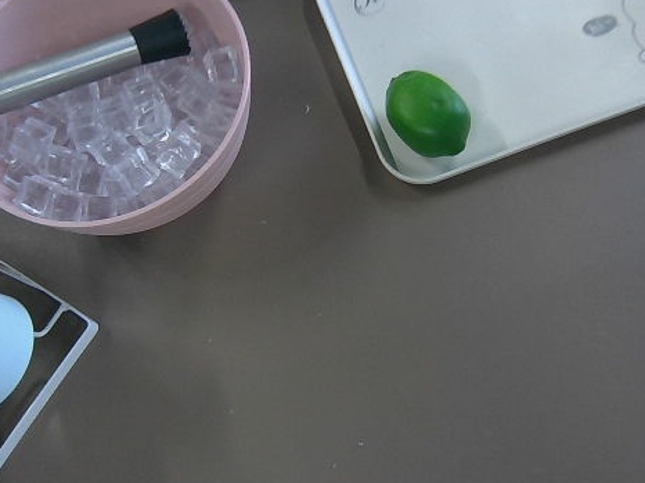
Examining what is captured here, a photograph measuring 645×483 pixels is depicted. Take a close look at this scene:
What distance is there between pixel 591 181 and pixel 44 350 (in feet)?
1.352

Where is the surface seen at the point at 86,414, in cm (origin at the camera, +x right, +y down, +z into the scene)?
(-16.4, 12.0, 44.8)

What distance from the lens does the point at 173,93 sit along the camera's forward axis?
0.444 metres

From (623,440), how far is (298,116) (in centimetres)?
32.6

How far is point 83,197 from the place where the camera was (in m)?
0.430

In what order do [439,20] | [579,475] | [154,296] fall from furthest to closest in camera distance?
[439,20] > [154,296] > [579,475]

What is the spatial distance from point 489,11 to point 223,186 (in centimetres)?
25.4

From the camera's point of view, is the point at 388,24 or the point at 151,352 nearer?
the point at 151,352

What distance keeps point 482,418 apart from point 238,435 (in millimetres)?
163

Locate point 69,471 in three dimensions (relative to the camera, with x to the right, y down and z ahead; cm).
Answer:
(-17.1, 15.6, 43.6)

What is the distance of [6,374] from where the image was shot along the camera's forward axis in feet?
1.194

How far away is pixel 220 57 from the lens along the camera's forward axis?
44.6 cm

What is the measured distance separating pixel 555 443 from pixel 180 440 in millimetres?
249

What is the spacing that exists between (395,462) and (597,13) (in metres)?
0.379

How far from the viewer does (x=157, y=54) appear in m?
0.441

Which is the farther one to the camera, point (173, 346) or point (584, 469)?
point (173, 346)

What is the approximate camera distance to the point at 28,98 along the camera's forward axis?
0.423m

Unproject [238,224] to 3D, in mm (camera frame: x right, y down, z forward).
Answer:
(-62, -12, 482)

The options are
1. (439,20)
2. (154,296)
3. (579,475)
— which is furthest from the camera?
(439,20)

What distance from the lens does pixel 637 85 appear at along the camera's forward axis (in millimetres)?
485

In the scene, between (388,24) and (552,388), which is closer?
(552,388)

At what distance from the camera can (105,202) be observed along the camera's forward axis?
1.398ft

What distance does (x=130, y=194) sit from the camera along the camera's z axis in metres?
0.422
